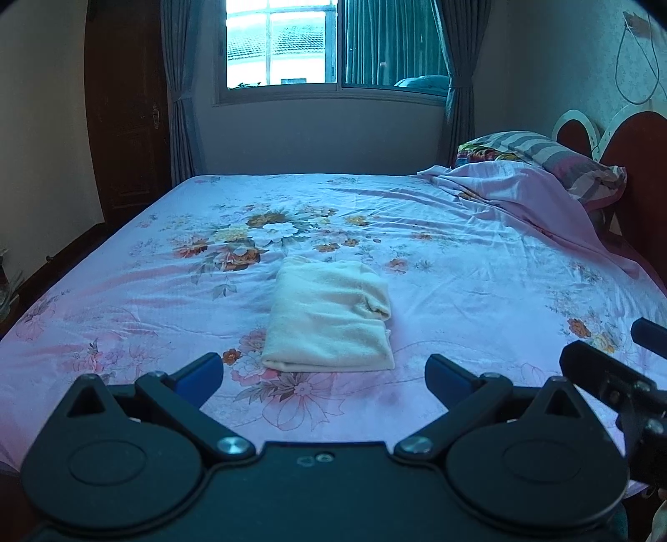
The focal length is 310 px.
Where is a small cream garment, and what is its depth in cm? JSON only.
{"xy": [329, 311], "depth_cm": 49.4}
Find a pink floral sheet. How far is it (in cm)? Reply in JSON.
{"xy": [499, 272], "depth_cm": 65.5}
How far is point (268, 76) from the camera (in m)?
1.884
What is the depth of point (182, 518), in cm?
3.8
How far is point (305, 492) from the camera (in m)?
0.048
